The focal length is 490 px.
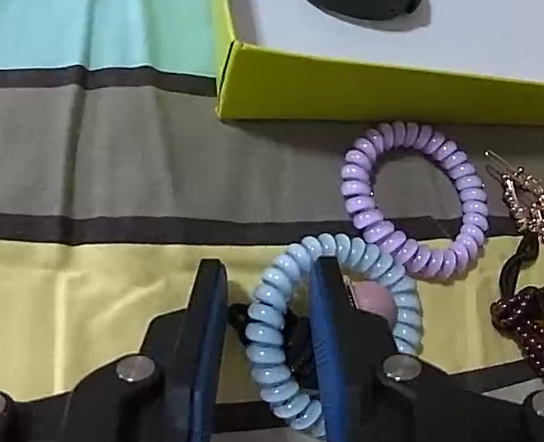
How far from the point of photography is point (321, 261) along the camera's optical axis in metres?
0.117

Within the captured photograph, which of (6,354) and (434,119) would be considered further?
(434,119)

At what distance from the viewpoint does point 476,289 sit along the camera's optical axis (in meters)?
0.152

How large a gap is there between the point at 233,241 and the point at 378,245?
0.042 meters

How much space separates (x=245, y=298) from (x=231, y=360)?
0.058ft

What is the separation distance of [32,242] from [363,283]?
9.2cm

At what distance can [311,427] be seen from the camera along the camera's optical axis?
0.121 metres

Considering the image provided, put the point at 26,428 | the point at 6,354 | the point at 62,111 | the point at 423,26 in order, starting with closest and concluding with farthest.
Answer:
the point at 26,428
the point at 6,354
the point at 62,111
the point at 423,26

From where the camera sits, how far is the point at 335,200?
5.99 inches

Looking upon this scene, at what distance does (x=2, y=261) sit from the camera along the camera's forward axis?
121 millimetres

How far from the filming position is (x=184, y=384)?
0.076 meters

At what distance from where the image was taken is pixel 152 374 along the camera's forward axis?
0.249 feet

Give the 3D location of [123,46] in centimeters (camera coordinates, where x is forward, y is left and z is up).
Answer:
(15.3, 5.0, 5.7)

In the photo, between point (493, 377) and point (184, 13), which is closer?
point (493, 377)

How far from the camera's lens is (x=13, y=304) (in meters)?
0.119

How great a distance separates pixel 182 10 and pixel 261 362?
0.404 ft

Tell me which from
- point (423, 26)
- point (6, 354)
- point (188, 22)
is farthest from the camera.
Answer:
point (423, 26)

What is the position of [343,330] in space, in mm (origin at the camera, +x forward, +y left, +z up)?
(90, -13, -21)

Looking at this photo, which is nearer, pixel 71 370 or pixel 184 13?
pixel 71 370

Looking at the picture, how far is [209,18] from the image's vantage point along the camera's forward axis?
0.166 metres

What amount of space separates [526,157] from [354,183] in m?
0.084

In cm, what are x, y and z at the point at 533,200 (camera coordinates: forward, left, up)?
(16.9, -9.9, 0.5)

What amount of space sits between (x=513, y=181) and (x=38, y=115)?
0.545ft
